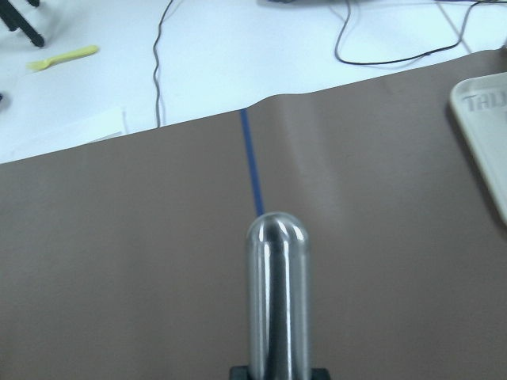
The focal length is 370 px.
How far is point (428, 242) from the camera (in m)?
0.397
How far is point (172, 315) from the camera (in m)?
0.398
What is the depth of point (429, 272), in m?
0.382
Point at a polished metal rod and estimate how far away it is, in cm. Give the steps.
Position in the image: (277, 294)
Endpoints: (248, 297), (309, 295)
Span in pixels = √((309 - 248)² + (297 - 295)²) = 61 px
Real span ≈ 1.9 cm
Distance = focal length · real span / span in pixels = 370 · 1.9 / 61 = 11.5 cm
